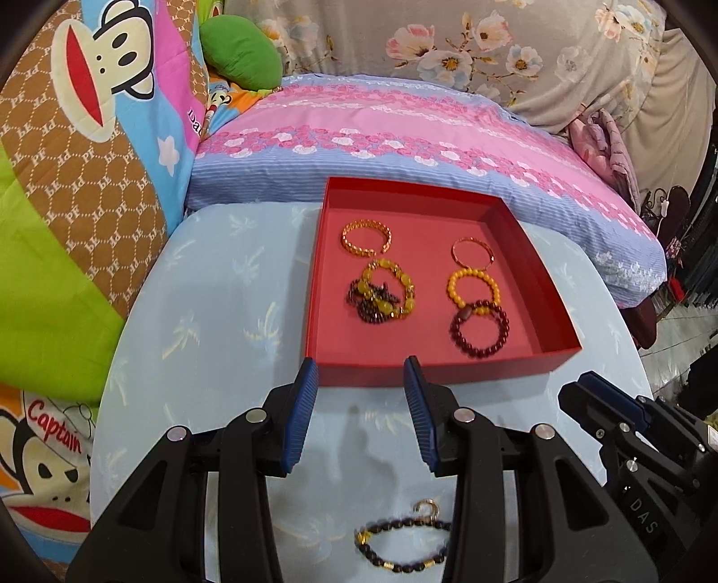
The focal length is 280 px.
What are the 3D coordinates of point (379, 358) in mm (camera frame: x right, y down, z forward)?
(18, 57, 230)

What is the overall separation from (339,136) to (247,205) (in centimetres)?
21.5

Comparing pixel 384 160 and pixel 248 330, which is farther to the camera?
pixel 384 160

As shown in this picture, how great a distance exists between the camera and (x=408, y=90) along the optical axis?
2.600ft

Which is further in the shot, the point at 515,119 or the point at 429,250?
the point at 515,119

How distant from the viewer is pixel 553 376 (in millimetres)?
225

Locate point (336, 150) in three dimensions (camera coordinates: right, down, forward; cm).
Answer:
(-3.6, -22.1, 39.5)

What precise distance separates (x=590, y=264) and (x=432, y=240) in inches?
12.26

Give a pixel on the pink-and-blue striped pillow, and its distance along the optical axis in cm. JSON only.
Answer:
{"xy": [404, 139], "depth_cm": 46.3}

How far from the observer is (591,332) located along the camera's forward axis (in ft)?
0.86

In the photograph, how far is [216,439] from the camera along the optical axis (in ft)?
0.23

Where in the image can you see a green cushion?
(242, 56)

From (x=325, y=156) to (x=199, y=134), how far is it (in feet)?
0.79

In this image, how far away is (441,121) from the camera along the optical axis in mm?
596

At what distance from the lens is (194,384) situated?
0.20 metres

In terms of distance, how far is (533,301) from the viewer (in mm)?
266

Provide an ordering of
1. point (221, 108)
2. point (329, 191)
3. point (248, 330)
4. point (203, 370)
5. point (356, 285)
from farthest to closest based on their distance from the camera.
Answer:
1. point (221, 108)
2. point (329, 191)
3. point (356, 285)
4. point (248, 330)
5. point (203, 370)

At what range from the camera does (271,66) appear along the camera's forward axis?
606 millimetres

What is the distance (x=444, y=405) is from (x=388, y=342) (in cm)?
15.5
